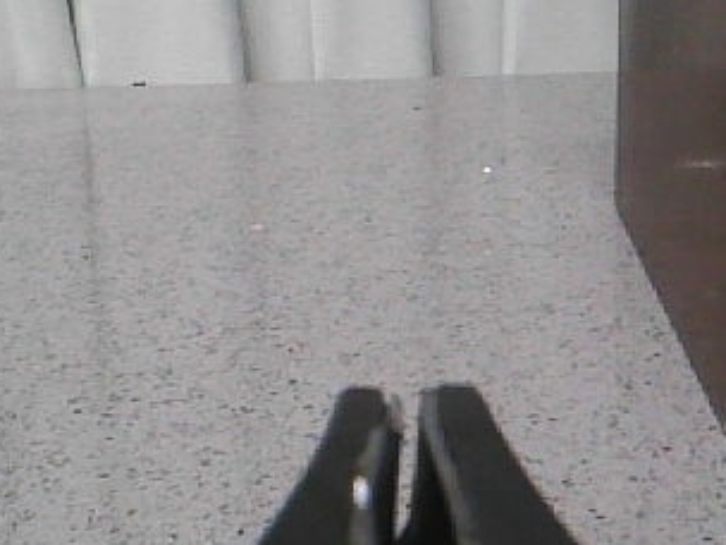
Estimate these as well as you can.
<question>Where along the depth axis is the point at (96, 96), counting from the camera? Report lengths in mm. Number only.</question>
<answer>737</answer>
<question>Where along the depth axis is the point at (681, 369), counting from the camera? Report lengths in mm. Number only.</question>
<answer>376</answer>
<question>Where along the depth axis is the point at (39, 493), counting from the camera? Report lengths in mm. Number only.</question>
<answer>333</answer>
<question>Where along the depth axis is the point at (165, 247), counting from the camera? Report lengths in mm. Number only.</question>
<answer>495</answer>
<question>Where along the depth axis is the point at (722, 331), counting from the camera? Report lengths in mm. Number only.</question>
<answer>332</answer>
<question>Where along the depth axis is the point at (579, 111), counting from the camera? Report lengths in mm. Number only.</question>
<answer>656</answer>
